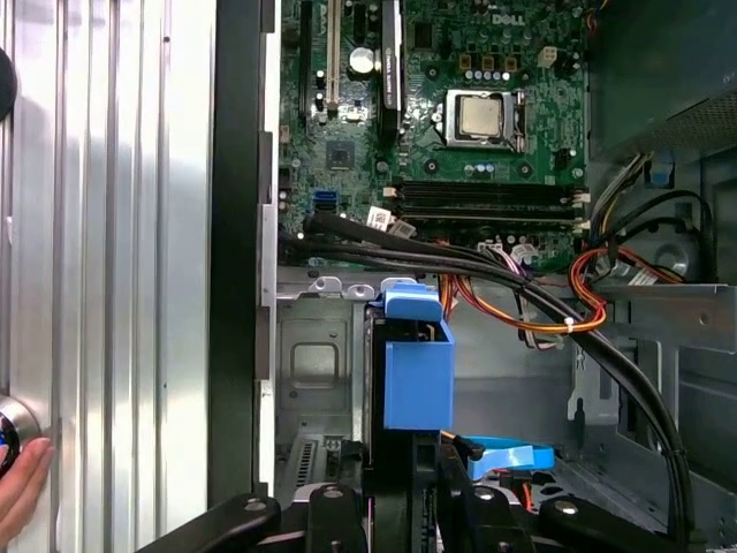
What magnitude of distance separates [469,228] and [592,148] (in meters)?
0.132

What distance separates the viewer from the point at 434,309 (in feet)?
0.451

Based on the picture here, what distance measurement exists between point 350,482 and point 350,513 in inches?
1.05

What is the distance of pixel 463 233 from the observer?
1.112 ft

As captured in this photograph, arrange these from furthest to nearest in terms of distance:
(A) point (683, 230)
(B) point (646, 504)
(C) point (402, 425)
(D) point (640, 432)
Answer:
1. (A) point (683, 230)
2. (D) point (640, 432)
3. (B) point (646, 504)
4. (C) point (402, 425)

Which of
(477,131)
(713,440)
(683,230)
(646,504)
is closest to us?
(713,440)

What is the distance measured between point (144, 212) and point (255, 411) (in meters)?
0.241

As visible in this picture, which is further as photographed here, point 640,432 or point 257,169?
point 640,432

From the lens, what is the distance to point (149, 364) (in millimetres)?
359

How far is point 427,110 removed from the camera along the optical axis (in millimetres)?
355

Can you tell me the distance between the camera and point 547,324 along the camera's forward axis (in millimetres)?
275

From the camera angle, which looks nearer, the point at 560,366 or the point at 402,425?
the point at 402,425

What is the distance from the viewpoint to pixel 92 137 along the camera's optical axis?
1.178ft

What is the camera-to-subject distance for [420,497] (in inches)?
5.26

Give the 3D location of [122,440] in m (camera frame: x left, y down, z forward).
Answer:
(0.195, 0.125, 0.357)

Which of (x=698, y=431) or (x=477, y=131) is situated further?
(x=477, y=131)

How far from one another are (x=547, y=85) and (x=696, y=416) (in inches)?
10.27

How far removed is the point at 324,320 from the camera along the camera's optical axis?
0.360 metres

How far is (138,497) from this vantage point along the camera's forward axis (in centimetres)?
35.8

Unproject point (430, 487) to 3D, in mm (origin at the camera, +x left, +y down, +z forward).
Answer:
(-18, 61, 134)

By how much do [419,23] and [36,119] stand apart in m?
0.312

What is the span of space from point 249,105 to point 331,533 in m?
0.167

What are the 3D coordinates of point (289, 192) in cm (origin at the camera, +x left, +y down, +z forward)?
(6.0, -6.7, 34.3)
